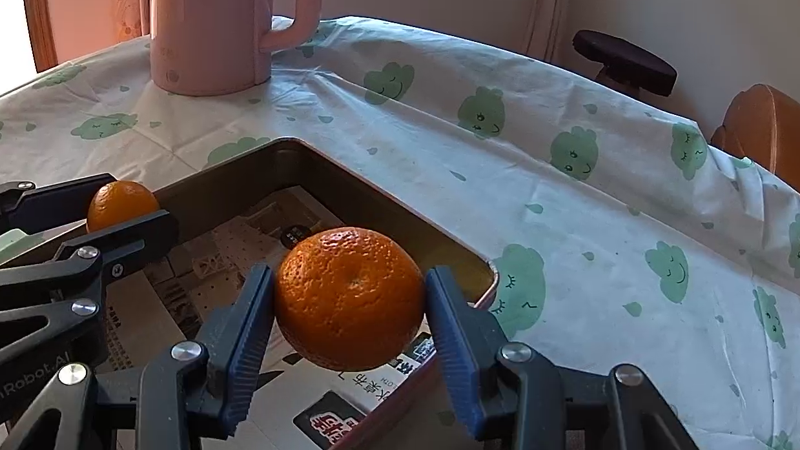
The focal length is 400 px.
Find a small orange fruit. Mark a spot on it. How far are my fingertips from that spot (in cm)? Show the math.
Where the fingertips would meet: at (350, 281), depth ≈ 12.9 cm
Small orange fruit: at (348, 288), depth ≈ 10.5 cm
Ahead = object depth − fingertip depth = 10.5 − 12.9 = -2.4 cm
Right of the fingertips ≈ -0.1 cm
Down from the fingertips ≈ -0.5 cm
Distance = √(ahead² + right² + down²) = √((-2.4)² + (-0.1)² + (-0.5)²) = 2.5 cm
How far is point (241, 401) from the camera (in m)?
0.071
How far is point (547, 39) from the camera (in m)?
1.961
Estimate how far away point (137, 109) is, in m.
0.345
